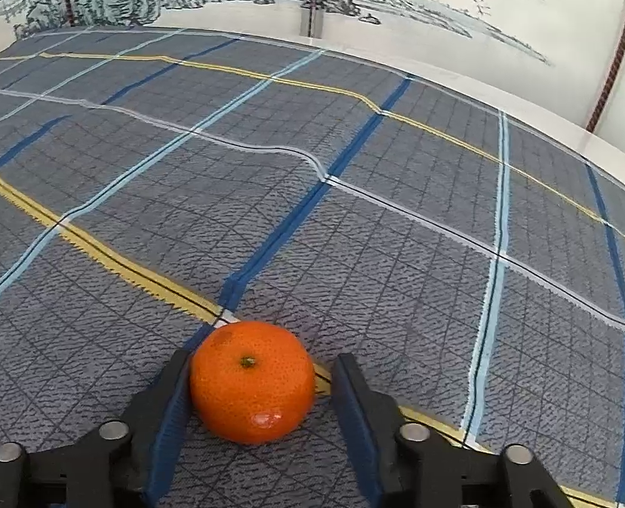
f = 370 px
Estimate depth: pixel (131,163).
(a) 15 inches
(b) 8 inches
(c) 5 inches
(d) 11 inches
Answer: (b)
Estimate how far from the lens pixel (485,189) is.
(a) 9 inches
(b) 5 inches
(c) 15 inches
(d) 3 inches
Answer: (a)
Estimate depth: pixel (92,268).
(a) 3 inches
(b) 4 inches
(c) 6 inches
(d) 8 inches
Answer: (c)
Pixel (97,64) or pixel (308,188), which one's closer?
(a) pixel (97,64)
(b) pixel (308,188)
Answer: (b)
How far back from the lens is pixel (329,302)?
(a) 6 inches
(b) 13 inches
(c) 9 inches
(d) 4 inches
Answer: (a)
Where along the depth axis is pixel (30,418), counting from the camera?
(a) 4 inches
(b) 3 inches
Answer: (a)
